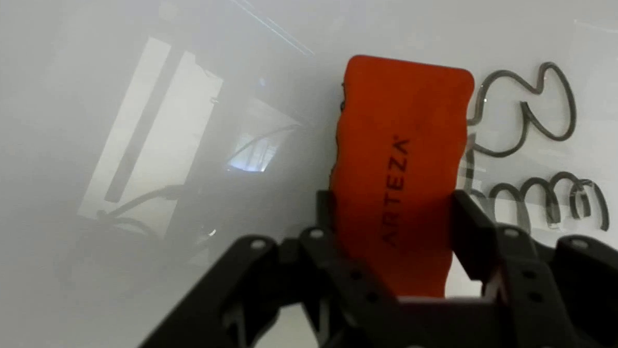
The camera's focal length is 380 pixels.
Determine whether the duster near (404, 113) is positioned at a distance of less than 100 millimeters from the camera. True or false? false
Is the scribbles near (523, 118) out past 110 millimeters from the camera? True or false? true
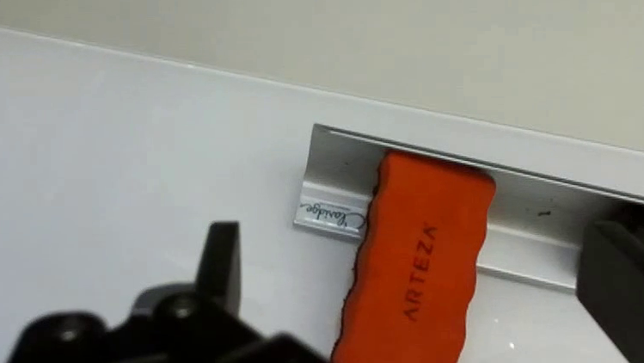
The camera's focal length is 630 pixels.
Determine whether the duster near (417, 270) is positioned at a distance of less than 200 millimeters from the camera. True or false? false
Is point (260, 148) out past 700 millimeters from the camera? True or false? false
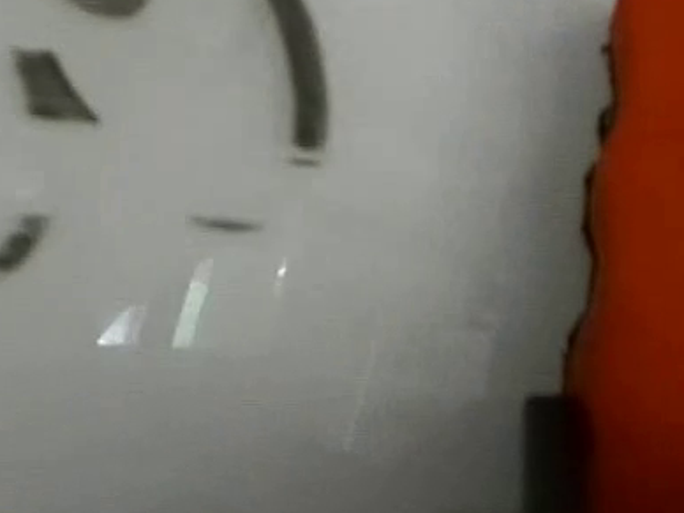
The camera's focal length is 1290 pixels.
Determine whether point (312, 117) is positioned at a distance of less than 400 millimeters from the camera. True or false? true
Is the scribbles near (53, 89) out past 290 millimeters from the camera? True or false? false
